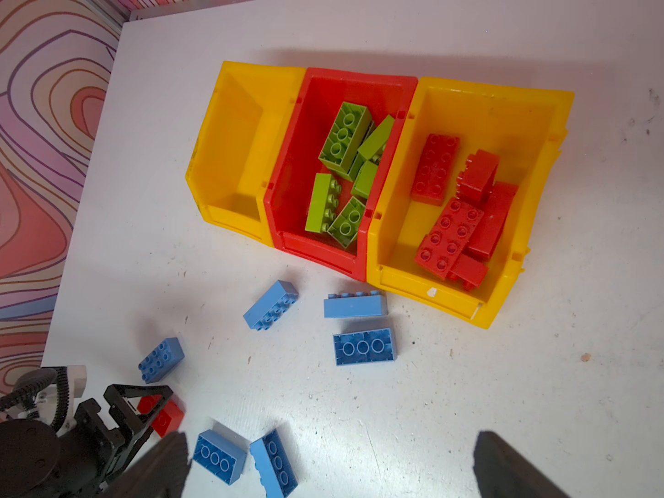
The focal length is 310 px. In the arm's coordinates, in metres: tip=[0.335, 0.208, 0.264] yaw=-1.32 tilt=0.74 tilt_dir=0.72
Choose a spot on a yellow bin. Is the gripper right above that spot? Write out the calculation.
Yellow bin: pixel (504, 121)
Where the gripper would land: (416, 364)
Error right in the picture ≈ 0.093 m
Error up in the picture ≈ 0.202 m
Picture right, in the arm's axes = (cos(yaw), sin(yaw)) = (cos(-1.32), sin(-1.32)) = (0.248, -0.969)
Picture up, in the arm's axes = (-sin(yaw), cos(yaw)) = (0.969, 0.248)
Move = error right × picture right + error up × picture up = 0.093 × (0.248, -0.969) + 0.202 × (0.969, 0.248) = (0.219, -0.040) m
Goal = tip + move = (0.335, 0.208) + (0.219, -0.040) = (0.554, 0.168) m
Distance to move = √(0.219² + (-0.040)²) = 0.223 m
Lined up (within 0.02 m)? 0.223 ≥ 0.02, so no
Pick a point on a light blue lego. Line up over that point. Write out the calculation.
Light blue lego: pixel (220, 456)
Where the gripper would land: (416, 364)
Error right in the picture ≈ -0.238 m
Error up in the picture ≈ -0.107 m
Picture right, in the arm's axes = (cos(yaw), sin(yaw)) = (cos(-1.32), sin(-1.32)) = (0.248, -0.969)
Picture up, in the arm's axes = (-sin(yaw), cos(yaw)) = (0.969, 0.248)
Move = error right × picture right + error up × picture up = -0.238 × (0.248, -0.969) + (-0.107) × (0.969, 0.248) = (-0.163, 0.204) m
Goal = tip + move = (0.335, 0.208) + (-0.163, 0.204) = (0.172, 0.412) m
Distance to move = √((-0.163)² + 0.204²) = 0.261 m
Lined up to begin with (within 0.02 m)? 0.261 ≥ 0.02, so no
